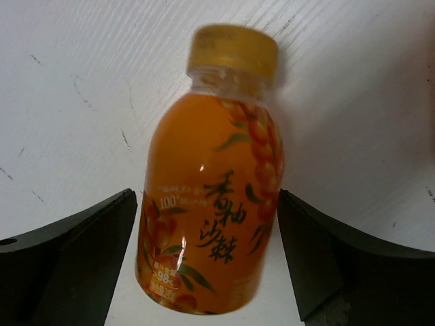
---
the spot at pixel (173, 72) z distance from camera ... 153mm
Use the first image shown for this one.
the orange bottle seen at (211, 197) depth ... 103mm
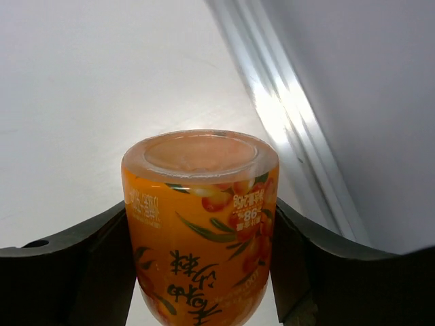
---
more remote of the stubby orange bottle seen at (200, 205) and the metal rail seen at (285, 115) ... the metal rail
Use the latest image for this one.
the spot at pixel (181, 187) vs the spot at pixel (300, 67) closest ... the spot at pixel (181, 187)
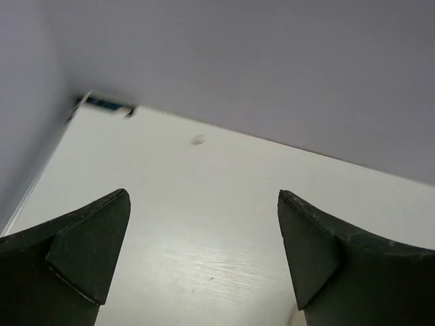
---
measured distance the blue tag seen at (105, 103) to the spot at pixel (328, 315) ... 594mm
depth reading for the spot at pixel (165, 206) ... 503mm
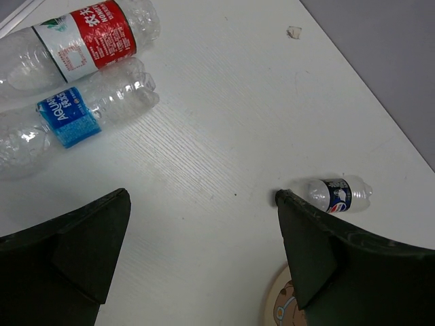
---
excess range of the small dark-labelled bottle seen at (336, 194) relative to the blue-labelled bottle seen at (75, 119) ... 133mm
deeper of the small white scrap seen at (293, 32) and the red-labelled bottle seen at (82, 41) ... the small white scrap
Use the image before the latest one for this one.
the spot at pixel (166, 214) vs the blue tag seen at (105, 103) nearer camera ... the spot at pixel (166, 214)
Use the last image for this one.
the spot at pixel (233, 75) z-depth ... 405mm
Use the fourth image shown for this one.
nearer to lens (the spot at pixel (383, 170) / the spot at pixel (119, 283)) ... the spot at pixel (119, 283)
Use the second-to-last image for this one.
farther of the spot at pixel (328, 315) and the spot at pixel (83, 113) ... the spot at pixel (83, 113)
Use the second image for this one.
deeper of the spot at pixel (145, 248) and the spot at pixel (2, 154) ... the spot at pixel (2, 154)
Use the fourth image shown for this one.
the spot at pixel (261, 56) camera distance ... 422mm
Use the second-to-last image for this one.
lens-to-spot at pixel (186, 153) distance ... 564mm
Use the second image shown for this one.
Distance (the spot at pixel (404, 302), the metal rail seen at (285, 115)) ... 222mm
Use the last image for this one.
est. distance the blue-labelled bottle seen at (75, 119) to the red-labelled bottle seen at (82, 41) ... 82mm
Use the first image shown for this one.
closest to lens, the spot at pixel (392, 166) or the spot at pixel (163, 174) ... the spot at pixel (163, 174)
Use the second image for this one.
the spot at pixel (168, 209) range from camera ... 87mm
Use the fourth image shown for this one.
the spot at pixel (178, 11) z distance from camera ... 373mm
